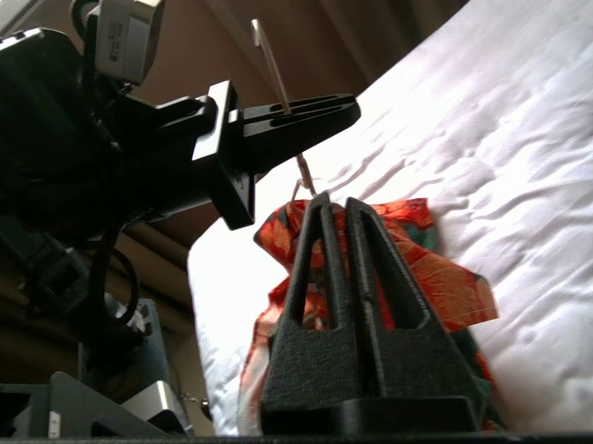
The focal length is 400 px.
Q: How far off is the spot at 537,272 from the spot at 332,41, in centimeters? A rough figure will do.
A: 140 centimeters
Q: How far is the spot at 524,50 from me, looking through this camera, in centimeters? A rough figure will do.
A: 62 centimeters
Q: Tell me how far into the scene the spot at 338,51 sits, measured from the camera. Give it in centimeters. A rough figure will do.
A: 161 centimeters
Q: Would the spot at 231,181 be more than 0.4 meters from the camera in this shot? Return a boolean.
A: false
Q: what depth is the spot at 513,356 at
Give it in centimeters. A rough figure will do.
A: 39 centimeters
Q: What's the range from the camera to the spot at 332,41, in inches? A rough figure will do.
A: 62 inches
